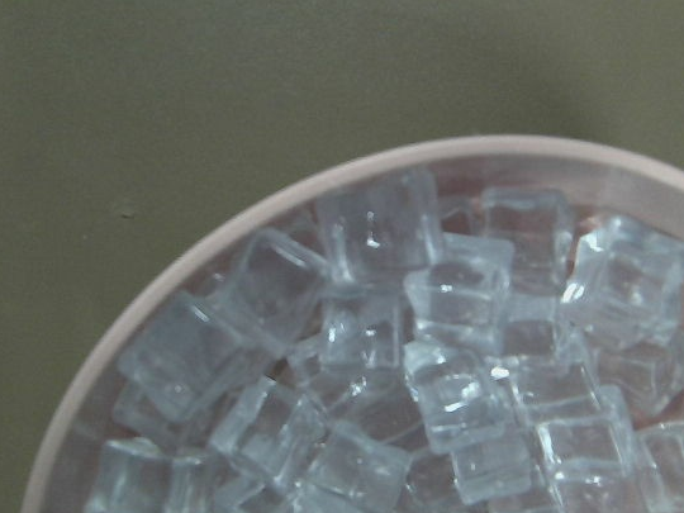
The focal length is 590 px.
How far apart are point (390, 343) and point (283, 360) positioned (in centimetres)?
3.4

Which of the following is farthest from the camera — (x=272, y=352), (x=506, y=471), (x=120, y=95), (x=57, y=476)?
(x=120, y=95)

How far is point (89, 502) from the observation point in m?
0.14

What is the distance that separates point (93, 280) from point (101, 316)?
0.044 ft

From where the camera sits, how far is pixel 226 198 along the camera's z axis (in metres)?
0.20

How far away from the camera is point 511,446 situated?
16.0 centimetres

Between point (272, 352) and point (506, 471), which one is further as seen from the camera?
point (506, 471)

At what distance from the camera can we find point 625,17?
0.21m

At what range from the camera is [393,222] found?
5.06 inches

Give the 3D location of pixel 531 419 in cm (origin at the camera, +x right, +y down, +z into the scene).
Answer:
(5.4, 4.7, 17.1)

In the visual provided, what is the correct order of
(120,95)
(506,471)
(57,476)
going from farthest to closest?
(120,95) → (506,471) → (57,476)

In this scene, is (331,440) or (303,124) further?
(303,124)

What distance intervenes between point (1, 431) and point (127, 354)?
0.13 metres

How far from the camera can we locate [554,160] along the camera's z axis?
11.9 centimetres

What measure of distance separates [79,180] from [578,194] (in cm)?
15.5

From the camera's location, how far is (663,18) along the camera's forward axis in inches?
8.38

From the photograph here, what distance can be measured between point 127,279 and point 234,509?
91mm

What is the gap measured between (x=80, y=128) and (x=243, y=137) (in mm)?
54

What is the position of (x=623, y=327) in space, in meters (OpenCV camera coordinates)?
(0.073, 0.018, 0.155)

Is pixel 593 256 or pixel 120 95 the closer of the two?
pixel 593 256

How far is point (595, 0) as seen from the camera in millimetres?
209

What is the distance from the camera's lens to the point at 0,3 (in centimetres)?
18.2

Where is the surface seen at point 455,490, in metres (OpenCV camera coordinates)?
(0.032, 0.067, 0.169)
